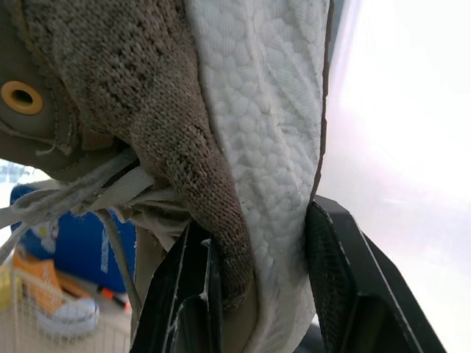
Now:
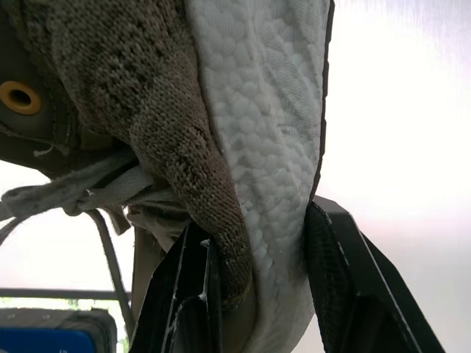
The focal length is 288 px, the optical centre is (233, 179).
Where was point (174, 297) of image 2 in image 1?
on the gripper
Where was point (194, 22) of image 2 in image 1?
moved
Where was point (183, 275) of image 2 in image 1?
on the gripper
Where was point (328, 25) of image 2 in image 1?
on the gripper
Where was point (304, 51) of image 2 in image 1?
moved
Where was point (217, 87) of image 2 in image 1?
moved
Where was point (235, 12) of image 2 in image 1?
moved
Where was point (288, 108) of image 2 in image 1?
moved
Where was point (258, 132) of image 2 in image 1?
moved
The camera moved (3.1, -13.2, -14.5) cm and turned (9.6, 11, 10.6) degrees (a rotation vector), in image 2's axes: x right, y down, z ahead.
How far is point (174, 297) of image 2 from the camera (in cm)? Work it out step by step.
In image 1: it moves with the camera, so can't triangulate
Depth ≈ 6.2 cm
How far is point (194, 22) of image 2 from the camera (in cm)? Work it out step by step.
In image 1: it moved, so can't triangulate
Depth ≈ 6.2 cm
